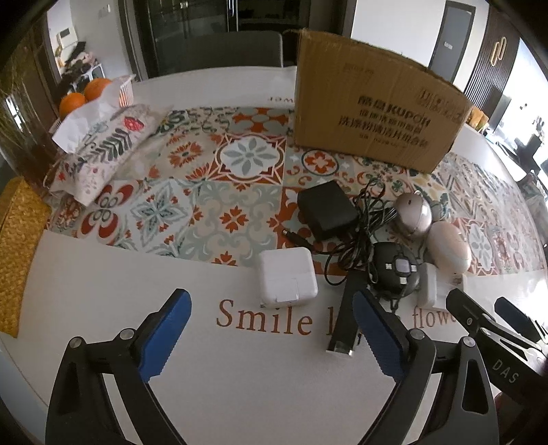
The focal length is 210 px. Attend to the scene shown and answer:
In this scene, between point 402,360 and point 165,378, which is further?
point 165,378

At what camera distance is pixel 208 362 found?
145mm

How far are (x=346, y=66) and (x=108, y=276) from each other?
0.328m

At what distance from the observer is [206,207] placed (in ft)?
0.715

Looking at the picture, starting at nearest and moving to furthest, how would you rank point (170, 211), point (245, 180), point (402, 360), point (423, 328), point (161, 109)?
1. point (402, 360)
2. point (423, 328)
3. point (170, 211)
4. point (245, 180)
5. point (161, 109)

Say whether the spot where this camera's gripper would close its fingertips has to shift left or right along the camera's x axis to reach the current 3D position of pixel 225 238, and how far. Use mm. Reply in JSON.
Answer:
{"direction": "left", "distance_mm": 44}

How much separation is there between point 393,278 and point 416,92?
0.202 m

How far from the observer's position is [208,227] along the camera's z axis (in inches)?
8.12

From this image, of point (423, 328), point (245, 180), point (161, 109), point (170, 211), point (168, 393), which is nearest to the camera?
point (168, 393)

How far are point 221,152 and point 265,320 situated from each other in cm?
21.2

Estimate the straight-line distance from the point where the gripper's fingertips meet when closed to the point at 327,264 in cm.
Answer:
6.7

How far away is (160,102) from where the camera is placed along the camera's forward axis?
14.18 inches

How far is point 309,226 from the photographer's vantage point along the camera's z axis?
202 mm

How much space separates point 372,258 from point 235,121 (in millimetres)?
286

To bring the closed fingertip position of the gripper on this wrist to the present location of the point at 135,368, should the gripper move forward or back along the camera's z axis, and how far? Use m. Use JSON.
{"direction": "back", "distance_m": 0.082}

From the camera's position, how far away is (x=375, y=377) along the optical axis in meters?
0.137

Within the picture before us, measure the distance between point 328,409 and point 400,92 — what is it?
317mm

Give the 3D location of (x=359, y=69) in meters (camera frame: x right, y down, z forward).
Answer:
(0.088, -0.164, 0.149)

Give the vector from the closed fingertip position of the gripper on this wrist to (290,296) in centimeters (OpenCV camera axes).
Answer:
(1.4, 1.2, 1.7)

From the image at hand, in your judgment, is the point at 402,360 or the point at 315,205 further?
the point at 315,205

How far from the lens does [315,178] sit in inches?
9.52

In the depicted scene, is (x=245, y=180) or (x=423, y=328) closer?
(x=423, y=328)

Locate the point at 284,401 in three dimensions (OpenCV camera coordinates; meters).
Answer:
(0.010, 0.136, 0.131)

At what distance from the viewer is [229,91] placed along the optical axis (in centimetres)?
36.9

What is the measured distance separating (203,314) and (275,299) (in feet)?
0.221

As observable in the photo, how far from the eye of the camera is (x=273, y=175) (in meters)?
0.242

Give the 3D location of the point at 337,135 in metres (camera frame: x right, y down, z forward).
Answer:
(0.081, -0.122, 0.233)
